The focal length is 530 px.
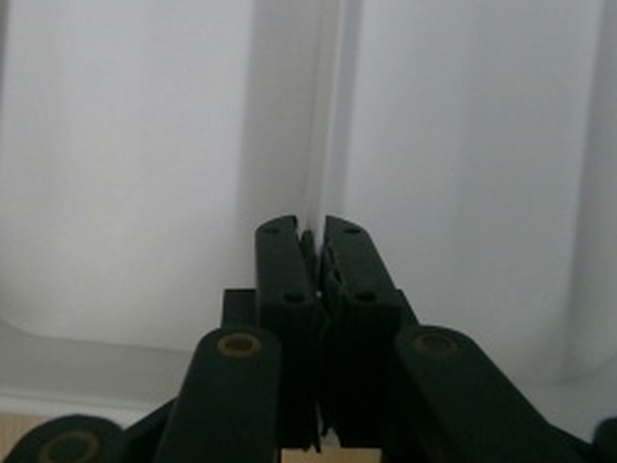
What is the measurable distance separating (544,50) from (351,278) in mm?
128

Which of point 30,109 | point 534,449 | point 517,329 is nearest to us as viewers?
point 534,449

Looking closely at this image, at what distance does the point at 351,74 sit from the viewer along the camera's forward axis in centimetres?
16.6

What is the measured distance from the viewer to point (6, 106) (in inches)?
6.05

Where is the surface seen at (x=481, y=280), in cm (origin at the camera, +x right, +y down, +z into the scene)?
(5.4, 1.6, 17.5)

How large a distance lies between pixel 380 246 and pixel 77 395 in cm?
9.9

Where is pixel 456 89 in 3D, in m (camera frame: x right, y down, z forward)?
(0.046, -0.044, 0.171)

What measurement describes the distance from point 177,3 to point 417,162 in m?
0.089

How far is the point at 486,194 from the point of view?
174 millimetres

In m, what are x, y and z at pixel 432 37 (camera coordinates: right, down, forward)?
(0.038, -0.060, 0.169)

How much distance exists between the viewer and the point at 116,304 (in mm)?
161

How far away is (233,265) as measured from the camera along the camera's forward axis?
0.165m

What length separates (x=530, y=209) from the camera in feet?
0.579

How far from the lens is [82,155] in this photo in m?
0.158

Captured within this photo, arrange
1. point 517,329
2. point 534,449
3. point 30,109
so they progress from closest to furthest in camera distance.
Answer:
point 534,449, point 30,109, point 517,329

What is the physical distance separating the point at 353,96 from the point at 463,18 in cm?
4.2

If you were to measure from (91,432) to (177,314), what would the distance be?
0.350ft

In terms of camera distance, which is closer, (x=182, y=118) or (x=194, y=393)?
(x=194, y=393)

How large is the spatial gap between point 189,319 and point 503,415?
0.118 m

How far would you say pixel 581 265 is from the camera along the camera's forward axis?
0.180 meters

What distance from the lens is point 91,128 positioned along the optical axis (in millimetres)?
158

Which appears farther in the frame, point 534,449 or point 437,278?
point 437,278

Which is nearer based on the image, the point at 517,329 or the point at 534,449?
the point at 534,449
